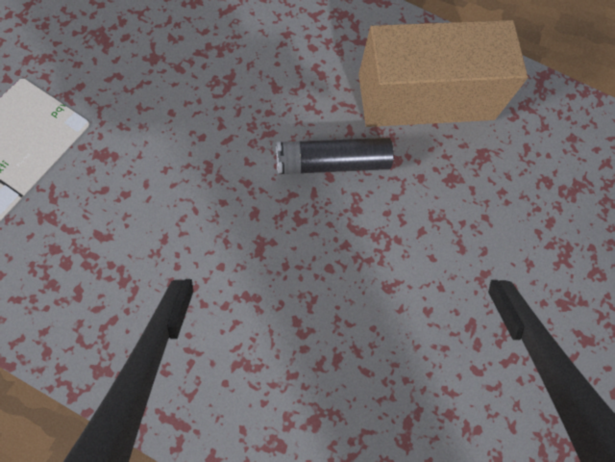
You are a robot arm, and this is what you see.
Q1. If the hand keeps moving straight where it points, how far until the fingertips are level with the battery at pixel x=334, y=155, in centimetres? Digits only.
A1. 12.8

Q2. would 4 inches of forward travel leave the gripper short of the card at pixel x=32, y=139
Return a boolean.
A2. True

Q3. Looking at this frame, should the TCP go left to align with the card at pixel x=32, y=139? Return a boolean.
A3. True

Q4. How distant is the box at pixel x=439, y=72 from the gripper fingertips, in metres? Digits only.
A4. 0.154

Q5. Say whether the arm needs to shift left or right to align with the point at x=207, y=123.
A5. left

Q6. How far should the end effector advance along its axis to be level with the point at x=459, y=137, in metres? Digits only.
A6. 0.160

